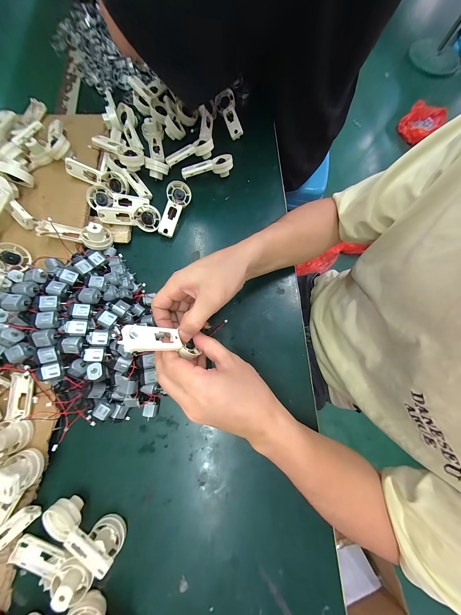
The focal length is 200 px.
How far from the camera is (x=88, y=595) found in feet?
0.714

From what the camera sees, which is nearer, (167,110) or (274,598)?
(274,598)

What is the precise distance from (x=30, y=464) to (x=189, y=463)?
18.5 centimetres

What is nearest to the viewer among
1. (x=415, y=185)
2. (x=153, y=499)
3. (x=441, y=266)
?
(x=441, y=266)

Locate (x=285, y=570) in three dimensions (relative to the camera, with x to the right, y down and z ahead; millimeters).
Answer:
(67, 321, 243)

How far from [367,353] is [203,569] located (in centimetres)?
35.3

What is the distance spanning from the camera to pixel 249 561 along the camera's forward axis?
0.814 ft

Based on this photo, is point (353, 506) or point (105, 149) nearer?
point (353, 506)

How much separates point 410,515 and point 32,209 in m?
0.622

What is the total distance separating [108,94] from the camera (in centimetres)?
37.5

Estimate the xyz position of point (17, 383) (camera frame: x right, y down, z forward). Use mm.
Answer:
(-276, 98, 257)

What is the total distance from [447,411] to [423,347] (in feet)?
0.192

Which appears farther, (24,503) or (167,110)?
(167,110)

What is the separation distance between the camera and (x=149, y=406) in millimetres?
266

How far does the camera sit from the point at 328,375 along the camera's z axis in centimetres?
39.0

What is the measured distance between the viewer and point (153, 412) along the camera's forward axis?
0.873 feet

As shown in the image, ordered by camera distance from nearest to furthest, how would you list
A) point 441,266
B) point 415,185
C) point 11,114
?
point 441,266, point 415,185, point 11,114

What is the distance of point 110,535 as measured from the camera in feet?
0.773

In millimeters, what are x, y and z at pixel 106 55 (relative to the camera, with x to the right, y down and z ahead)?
(-249, -507, 399)

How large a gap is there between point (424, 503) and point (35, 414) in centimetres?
44.4

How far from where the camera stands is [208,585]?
240 mm

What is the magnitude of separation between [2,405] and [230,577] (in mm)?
359

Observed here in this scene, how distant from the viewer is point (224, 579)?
0.798ft
